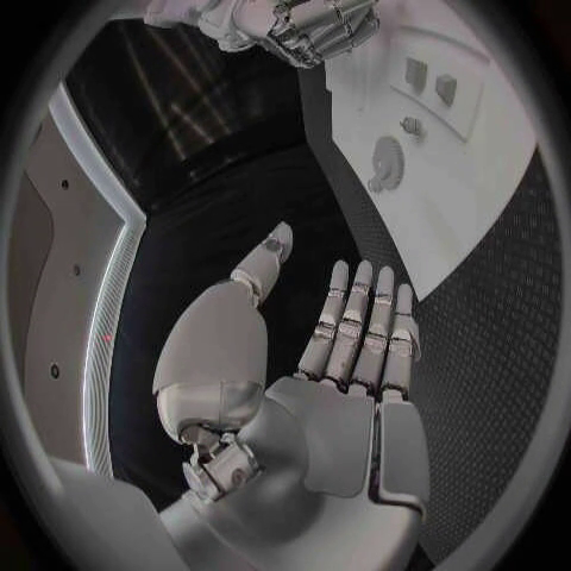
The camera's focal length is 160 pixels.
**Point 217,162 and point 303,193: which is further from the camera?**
point 217,162

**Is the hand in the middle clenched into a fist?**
No, its fingers are stretched out and open.

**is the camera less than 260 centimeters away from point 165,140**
Yes.

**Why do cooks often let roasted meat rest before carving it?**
Resting helps the meat hold on to its juices, so less runs out when it is cut.

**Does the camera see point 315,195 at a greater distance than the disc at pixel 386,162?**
Yes.

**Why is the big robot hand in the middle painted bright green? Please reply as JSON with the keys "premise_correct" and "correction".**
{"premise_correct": false, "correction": "The robot hand is not bright green; it is grey with silvery metallic joints."}

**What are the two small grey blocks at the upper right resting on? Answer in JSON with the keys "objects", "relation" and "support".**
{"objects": "two small grey blocks", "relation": "on", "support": "a flat, pale rectangular panel on the white table"}

